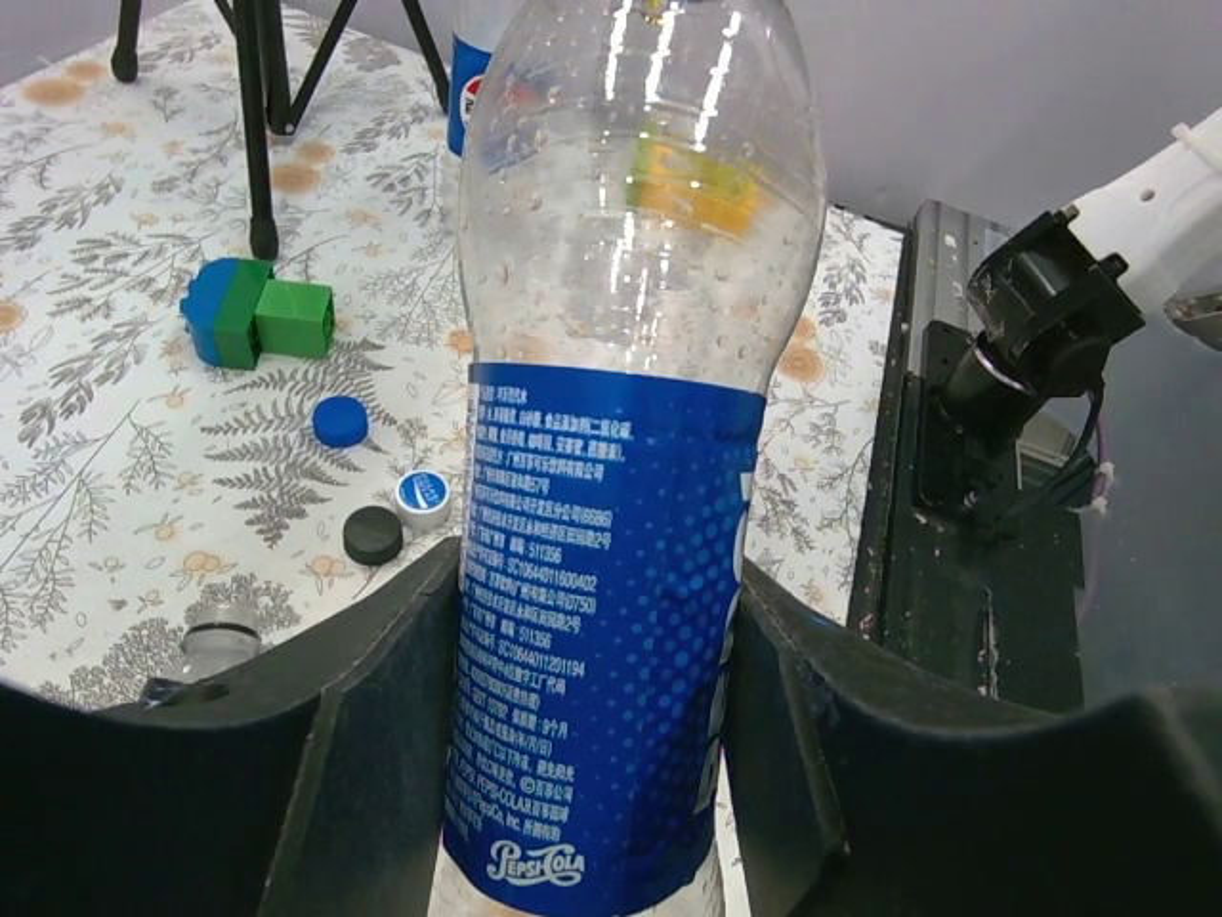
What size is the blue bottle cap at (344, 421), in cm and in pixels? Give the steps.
Physical size ≈ 2.9 cm
Endpoints: (314, 421), (367, 421)
Size in pixels = 367 - 314 = 53 px
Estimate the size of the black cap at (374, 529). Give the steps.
Physical size ≈ 3.0 cm
Endpoints: (374, 507), (374, 564)
Size in pixels = 564 - 507 = 57 px
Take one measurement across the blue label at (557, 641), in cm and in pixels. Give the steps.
Physical size ≈ 4.0 cm
Endpoints: (460, 633), (728, 655)
Size in pixels = sqrt((728 - 460)^2 + (655 - 633)^2) = 269 px
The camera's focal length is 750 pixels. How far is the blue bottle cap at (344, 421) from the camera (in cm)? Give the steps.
Distance from the camera = focal length * physical size / size in pixels = 750 * 2.9 / 53 = 41.0 cm
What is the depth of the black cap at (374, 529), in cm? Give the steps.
Distance from the camera = focal length * physical size / size in pixels = 750 * 3.0 / 57 = 39.5 cm
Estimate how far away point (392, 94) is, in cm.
66.6
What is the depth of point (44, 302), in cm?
44.7
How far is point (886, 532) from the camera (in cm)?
47.2
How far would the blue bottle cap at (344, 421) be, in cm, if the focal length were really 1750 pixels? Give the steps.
Distance from the camera = focal length * physical size / size in pixels = 1750 * 2.9 / 53 = 95.8 cm
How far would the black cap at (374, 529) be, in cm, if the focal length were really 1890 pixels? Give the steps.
Distance from the camera = focal length * physical size / size in pixels = 1890 * 3.0 / 57 = 99.5 cm
